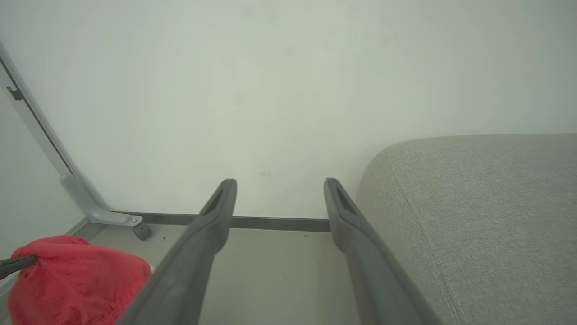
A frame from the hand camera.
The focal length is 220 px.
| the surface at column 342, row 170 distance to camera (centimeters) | 55.4 |
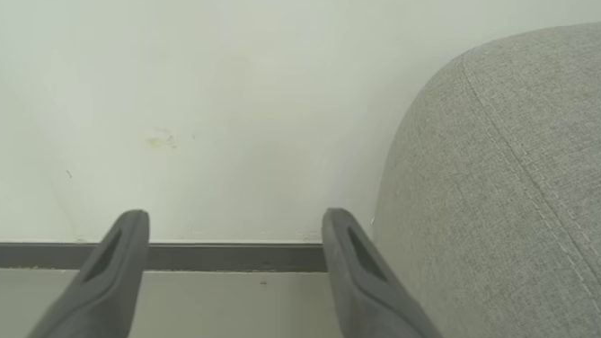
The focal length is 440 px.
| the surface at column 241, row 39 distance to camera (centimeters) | 41.6 |
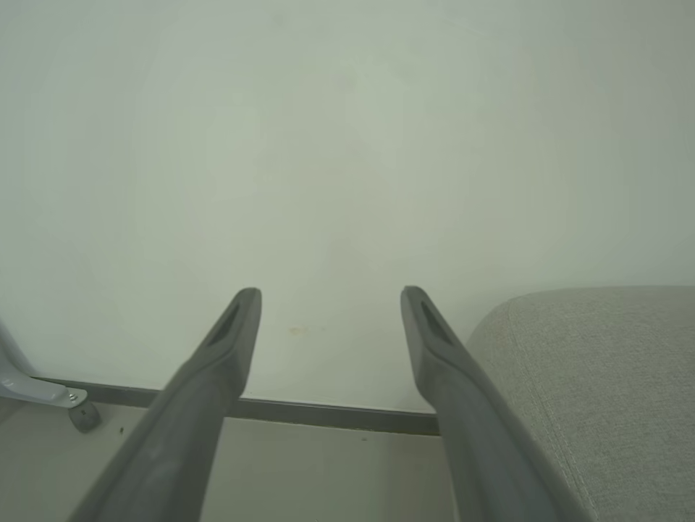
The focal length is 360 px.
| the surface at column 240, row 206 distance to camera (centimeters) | 48.4 |
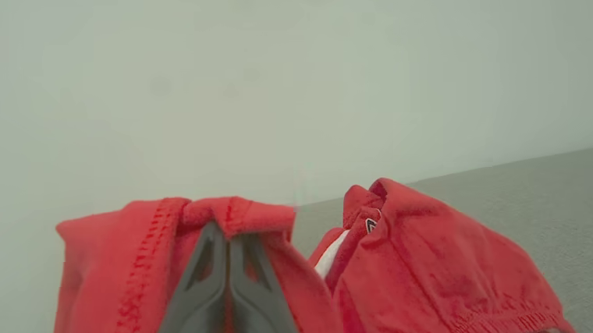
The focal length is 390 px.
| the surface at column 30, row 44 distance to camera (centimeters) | 43.2 |
